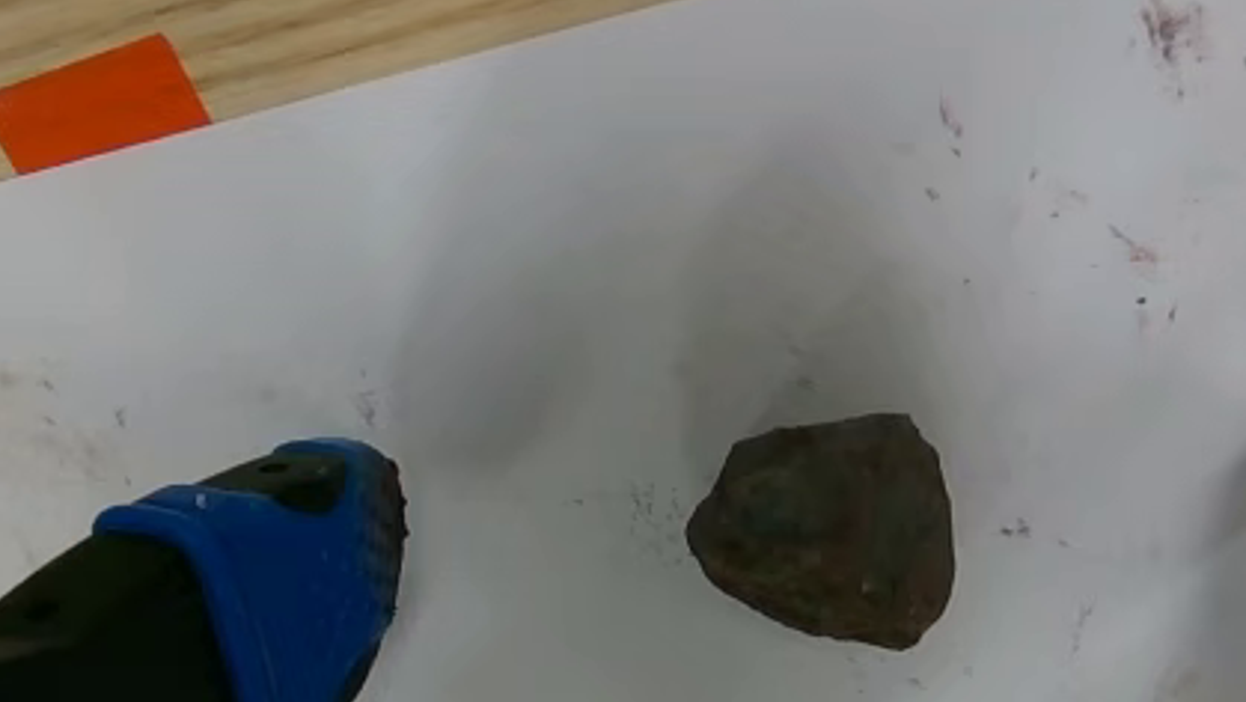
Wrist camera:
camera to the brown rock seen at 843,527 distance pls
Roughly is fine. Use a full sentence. In camera coordinates, the brown rock seen at 843,527 has a depth of 10 centimeters.
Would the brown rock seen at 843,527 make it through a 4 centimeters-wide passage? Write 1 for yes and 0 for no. 1
